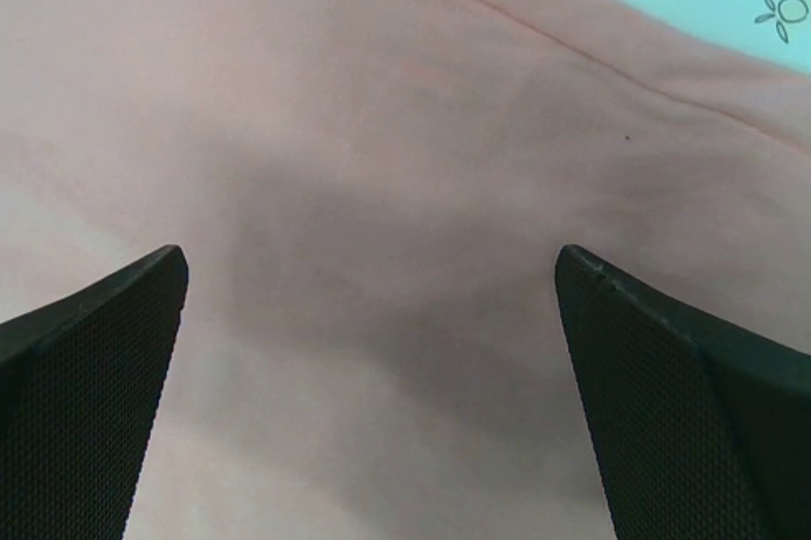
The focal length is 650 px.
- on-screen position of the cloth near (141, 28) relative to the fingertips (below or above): above
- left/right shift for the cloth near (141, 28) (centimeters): 6.7 left
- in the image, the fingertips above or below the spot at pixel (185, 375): above
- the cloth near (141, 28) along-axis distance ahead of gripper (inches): 2.8
